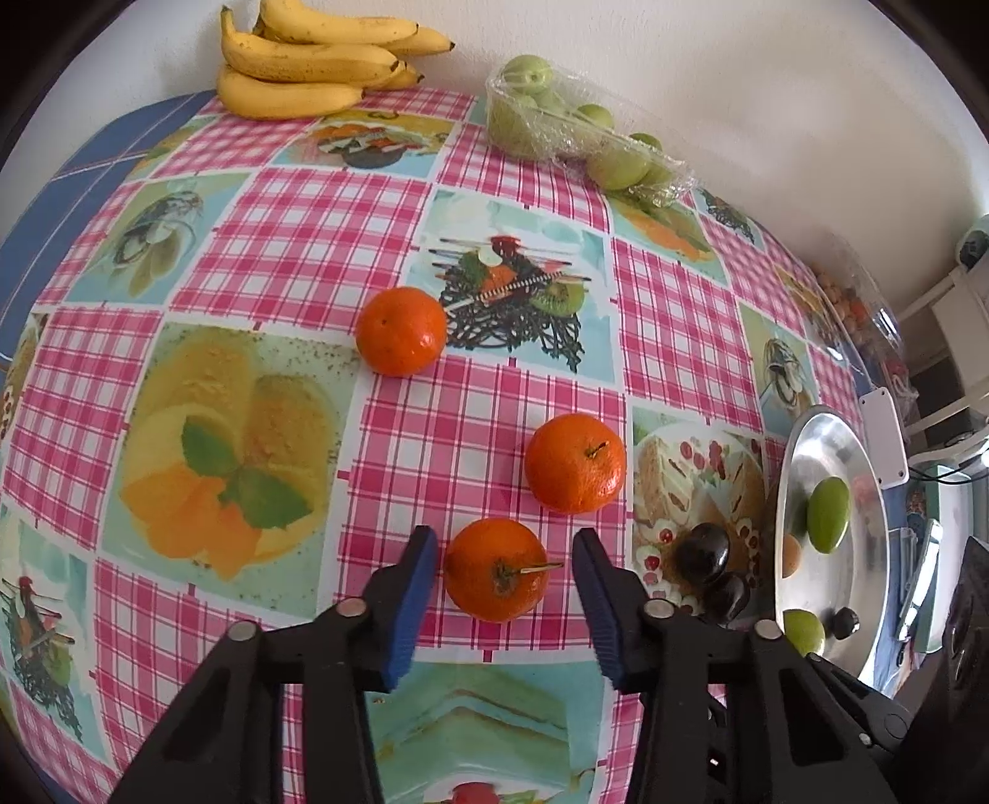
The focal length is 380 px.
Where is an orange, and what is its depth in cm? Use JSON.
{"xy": [575, 456], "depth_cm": 13.4}
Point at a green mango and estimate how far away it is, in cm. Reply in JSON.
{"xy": [822, 520], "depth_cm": 18.8}
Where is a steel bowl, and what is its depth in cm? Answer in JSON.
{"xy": [822, 448], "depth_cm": 23.0}
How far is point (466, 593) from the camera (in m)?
0.12
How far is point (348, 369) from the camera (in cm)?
15.3
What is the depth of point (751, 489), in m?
0.20
